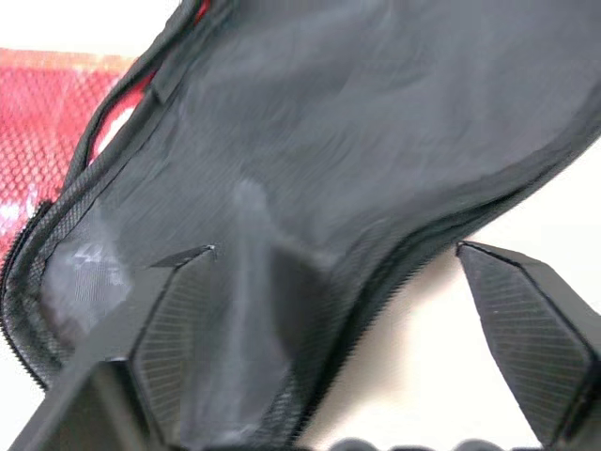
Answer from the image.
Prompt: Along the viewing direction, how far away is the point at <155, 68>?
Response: 17.2 cm.

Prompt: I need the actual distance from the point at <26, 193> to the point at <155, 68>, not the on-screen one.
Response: 7.9 cm.

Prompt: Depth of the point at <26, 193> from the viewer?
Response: 15.8 cm.

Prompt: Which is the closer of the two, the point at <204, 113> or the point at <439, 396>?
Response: The point at <439, 396>.

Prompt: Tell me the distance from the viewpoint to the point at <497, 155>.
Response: 14.5 cm.

